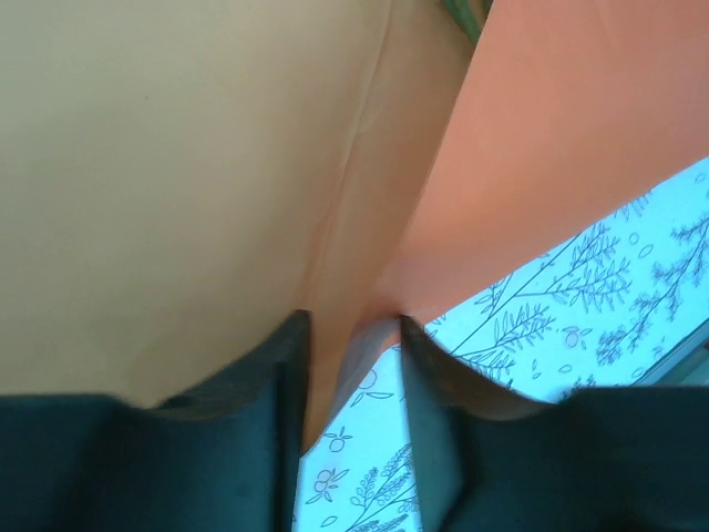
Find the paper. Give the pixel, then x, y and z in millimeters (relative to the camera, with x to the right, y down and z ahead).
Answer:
(166,166), at (-60, -32, 140)

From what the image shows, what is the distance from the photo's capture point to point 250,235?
0.496ft

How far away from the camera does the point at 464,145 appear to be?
0.568 ft

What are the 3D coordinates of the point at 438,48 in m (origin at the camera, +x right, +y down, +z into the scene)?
(0.035, -0.087, 0.172)

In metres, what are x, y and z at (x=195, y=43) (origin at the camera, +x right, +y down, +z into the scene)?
(-0.051, -0.073, 0.141)

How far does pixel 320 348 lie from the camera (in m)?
0.160

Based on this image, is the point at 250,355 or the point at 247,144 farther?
the point at 247,144

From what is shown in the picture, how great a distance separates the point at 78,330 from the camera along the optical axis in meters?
0.135

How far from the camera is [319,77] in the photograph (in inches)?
6.13

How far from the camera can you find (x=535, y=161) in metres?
0.184

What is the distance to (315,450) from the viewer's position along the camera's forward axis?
0.166 metres

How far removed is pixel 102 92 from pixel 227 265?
0.215 ft

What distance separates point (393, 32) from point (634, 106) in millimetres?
121

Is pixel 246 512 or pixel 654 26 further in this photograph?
pixel 654 26

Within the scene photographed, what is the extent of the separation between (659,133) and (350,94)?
15.7 centimetres

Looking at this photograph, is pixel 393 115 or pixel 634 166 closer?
pixel 393 115

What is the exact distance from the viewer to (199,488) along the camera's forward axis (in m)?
0.054

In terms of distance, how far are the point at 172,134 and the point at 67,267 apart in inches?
2.08
